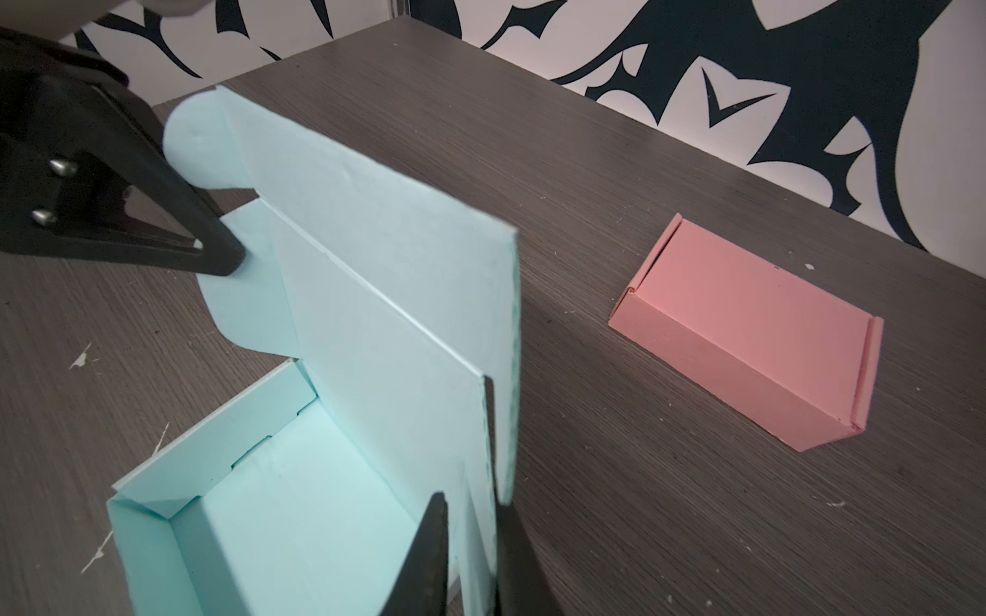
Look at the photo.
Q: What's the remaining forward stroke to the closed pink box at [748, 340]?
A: 14.0 centimeters
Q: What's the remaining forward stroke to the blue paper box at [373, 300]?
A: 3.0 centimeters
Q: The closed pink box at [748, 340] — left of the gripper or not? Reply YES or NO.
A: NO
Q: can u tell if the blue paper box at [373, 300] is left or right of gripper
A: left
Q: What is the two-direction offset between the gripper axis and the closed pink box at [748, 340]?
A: 18.4 centimeters to the right / 3.3 centimeters down
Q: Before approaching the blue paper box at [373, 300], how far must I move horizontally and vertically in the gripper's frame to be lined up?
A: 3.1 centimeters to the left / 4.5 centimeters up
